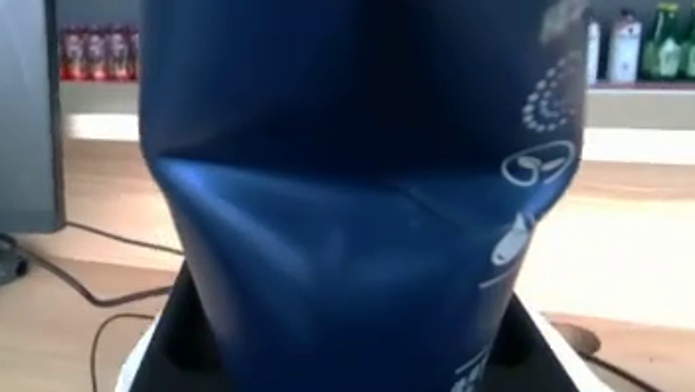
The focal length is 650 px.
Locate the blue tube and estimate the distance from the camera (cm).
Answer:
[363,181], 5.3 cm

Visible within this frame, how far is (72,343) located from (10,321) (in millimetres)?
74

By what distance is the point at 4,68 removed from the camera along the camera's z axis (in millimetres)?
423

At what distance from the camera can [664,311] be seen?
1.718 feet

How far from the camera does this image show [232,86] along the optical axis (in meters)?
0.050

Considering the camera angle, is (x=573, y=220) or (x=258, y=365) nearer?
(x=258, y=365)

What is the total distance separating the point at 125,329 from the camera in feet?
1.662

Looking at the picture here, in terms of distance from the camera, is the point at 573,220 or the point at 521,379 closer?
the point at 521,379

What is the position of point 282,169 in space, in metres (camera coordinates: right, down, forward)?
(-0.005, -0.002, 0.053)

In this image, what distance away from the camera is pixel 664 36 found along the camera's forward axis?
1345 mm

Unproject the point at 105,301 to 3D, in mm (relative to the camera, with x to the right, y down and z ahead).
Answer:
(-208, 91, 539)

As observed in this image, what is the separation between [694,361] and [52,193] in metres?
0.466

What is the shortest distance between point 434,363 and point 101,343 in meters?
0.481

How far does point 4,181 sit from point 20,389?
147 mm

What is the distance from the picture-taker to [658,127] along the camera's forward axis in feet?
1.409

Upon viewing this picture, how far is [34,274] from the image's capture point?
589mm

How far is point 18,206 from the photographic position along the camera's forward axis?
1.419 feet

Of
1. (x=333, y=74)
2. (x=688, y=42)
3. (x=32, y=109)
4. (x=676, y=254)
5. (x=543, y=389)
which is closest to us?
(x=333, y=74)
